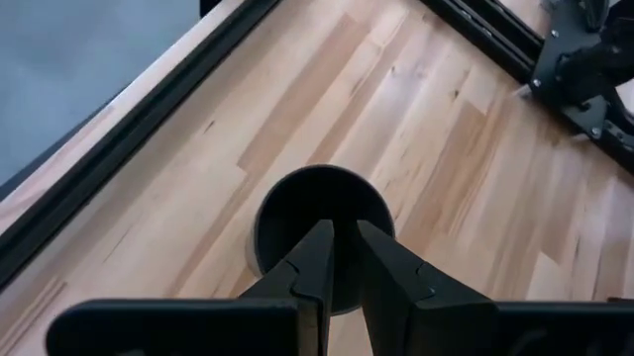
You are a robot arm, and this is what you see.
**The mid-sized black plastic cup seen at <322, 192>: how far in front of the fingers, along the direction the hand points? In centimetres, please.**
7.4

